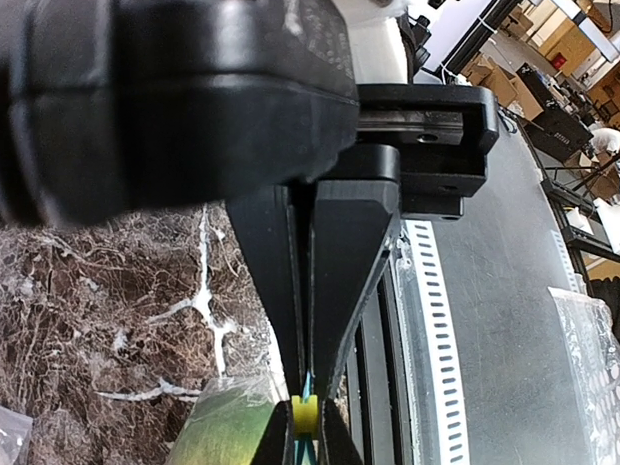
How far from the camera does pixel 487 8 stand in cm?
47.0

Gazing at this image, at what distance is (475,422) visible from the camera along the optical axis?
0.890ft

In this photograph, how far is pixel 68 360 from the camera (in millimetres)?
175

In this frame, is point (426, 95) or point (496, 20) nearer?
point (426, 95)

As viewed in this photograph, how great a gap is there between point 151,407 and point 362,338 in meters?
0.171

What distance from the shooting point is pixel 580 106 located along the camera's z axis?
280.8 cm

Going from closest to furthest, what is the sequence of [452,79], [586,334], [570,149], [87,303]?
[87,303] → [586,334] → [452,79] → [570,149]

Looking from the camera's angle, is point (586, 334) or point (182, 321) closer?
point (182, 321)

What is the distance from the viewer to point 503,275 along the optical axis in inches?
15.26

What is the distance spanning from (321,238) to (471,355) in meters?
0.300

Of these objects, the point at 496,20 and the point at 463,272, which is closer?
the point at 463,272

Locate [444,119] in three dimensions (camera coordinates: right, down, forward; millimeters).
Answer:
(36, -30, 83)

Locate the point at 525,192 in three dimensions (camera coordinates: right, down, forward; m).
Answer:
(0.387, -0.071, 0.530)

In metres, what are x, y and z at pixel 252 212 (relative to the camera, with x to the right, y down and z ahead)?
(-0.015, -0.005, 0.091)

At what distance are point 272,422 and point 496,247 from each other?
0.419 m

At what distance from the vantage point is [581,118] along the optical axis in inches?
107.78

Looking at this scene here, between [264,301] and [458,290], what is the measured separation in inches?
11.87

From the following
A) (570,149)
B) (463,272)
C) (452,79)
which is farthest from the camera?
(570,149)

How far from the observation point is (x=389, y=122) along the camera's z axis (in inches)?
3.45

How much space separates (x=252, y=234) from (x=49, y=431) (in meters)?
0.202

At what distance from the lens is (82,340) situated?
185mm

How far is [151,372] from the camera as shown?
0.644 ft

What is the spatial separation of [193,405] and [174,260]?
0.347 ft
